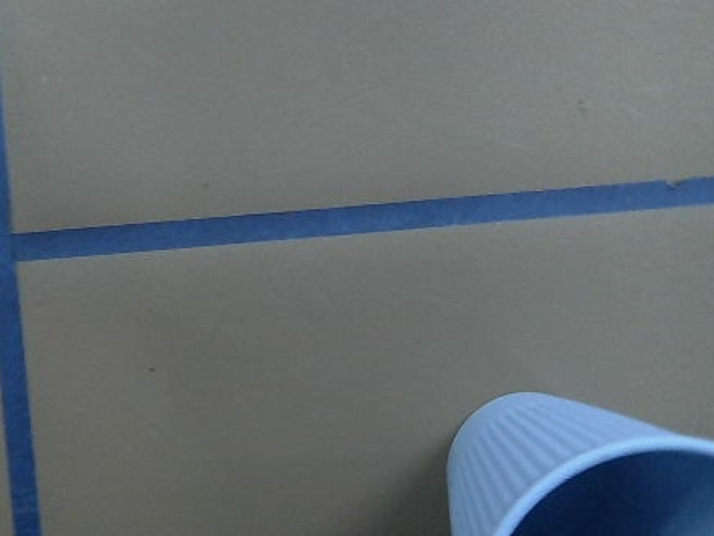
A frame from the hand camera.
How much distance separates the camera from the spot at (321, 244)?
264 mm
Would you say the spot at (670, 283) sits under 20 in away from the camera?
Yes
